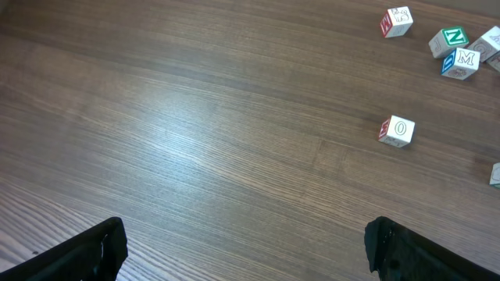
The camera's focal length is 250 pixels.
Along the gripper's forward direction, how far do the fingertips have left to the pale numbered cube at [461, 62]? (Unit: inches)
11.4 inches

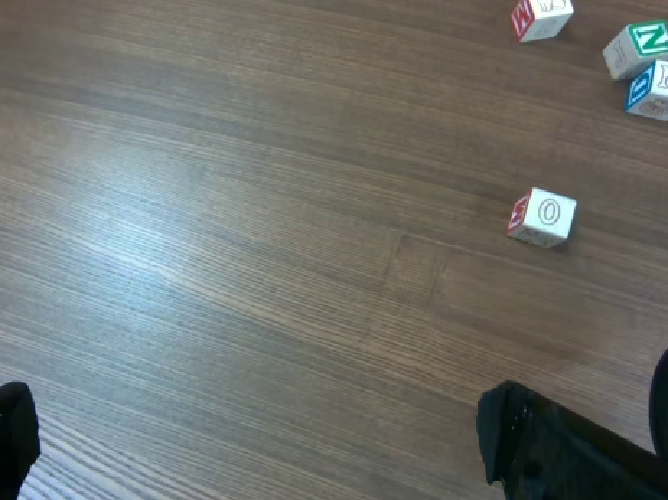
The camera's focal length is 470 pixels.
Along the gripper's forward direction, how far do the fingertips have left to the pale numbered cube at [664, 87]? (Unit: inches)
11.3 inches

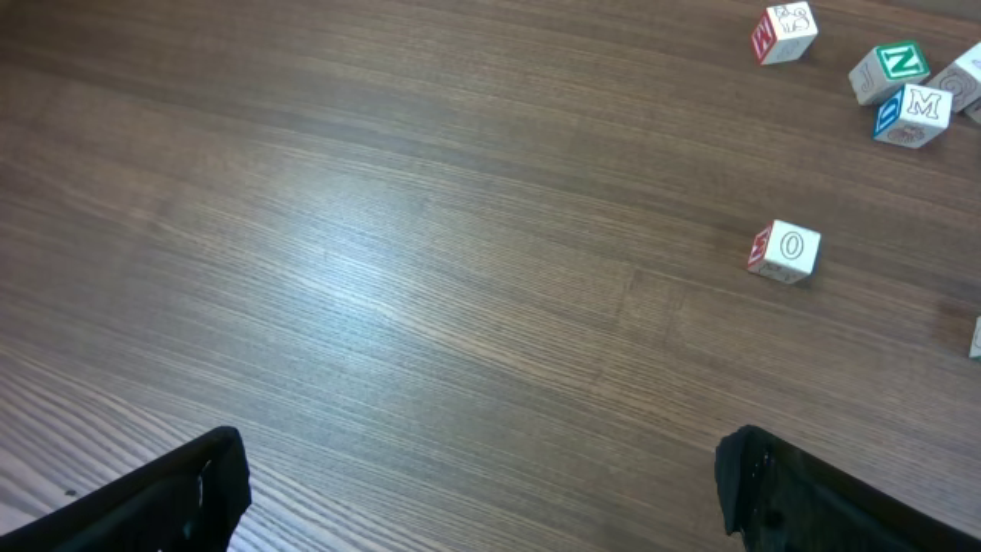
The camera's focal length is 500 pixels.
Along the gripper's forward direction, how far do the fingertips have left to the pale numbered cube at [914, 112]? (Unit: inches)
11.3 inches

